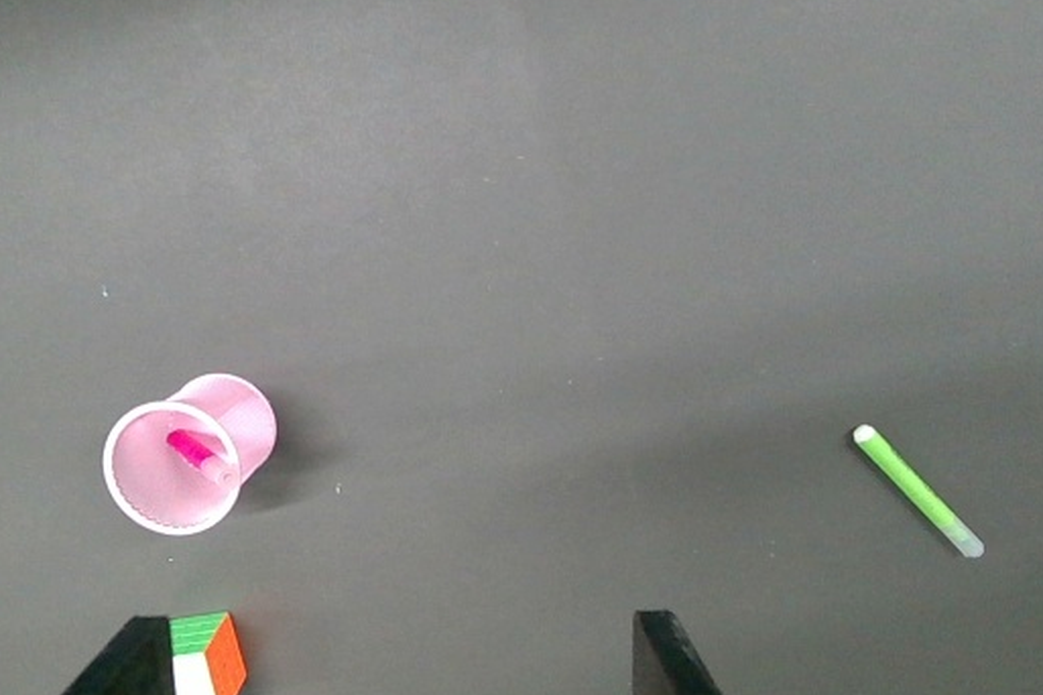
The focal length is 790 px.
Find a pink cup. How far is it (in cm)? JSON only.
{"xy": [179, 458], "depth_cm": 57.7}
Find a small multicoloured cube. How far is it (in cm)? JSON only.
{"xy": [208, 653], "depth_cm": 58.2}
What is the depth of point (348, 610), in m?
0.622
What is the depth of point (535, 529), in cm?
59.8
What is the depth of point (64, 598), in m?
0.635
